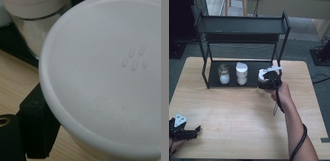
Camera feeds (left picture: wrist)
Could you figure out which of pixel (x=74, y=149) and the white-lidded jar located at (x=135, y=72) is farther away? Pixel (x=74, y=149)
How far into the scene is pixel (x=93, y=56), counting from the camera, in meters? 0.070 meters
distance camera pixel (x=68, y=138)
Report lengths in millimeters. 200 millimeters
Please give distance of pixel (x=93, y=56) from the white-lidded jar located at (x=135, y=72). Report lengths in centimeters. 1.7 centimeters
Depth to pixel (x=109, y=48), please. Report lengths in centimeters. 7.1 centimeters
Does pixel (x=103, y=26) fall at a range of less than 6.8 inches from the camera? Yes
